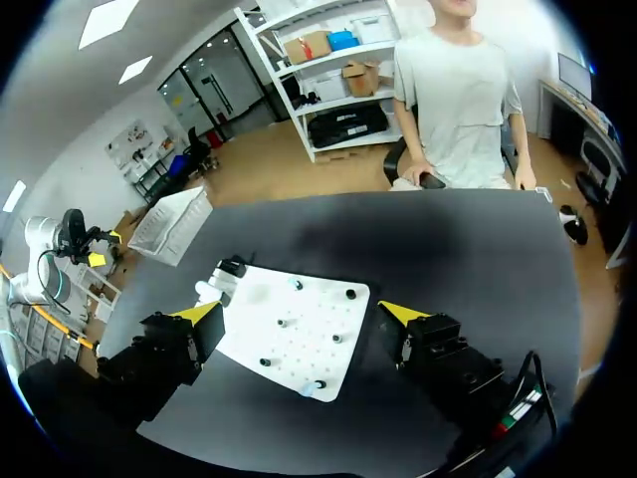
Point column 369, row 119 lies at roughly 165.6 cm from the camera.
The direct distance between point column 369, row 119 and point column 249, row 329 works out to 192.0 cm.
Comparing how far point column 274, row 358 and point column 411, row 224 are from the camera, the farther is point column 411, row 224.
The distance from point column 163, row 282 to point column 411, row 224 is 59.2 cm.
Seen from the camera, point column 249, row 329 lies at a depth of 28.5 cm.
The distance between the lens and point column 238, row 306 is 32.0 cm.
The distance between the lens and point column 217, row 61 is 268.5 cm.
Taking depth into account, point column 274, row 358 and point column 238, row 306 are 11.4 cm apart.
